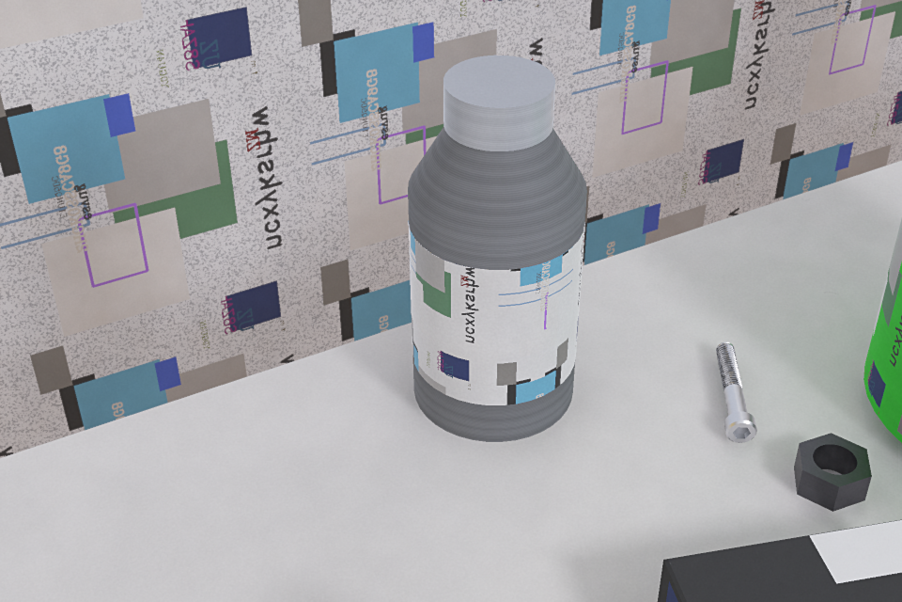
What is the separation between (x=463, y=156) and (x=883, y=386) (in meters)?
0.15

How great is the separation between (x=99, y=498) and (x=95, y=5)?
343mm

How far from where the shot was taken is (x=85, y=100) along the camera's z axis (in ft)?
2.16

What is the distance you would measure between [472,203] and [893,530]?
0.448 feet

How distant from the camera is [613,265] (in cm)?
45.8

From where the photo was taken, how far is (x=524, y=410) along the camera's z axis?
0.38 metres

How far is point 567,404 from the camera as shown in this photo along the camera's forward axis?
396 millimetres

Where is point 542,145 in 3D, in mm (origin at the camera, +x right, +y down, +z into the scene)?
(25, -42, 341)

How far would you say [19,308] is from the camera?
706 mm

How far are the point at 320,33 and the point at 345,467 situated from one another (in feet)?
1.26

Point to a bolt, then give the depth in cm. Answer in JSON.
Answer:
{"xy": [734, 396], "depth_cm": 39.0}

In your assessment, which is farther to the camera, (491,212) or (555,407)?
(555,407)

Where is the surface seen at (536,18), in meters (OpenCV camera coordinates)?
(0.051, -0.171, 0.768)

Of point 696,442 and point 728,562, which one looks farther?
point 696,442

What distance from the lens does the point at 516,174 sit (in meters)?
0.34

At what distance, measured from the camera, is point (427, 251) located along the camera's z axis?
0.35m

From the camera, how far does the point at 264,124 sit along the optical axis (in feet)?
2.35

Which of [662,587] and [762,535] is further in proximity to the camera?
[762,535]

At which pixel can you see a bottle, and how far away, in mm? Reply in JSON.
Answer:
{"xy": [496, 256], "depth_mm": 343}
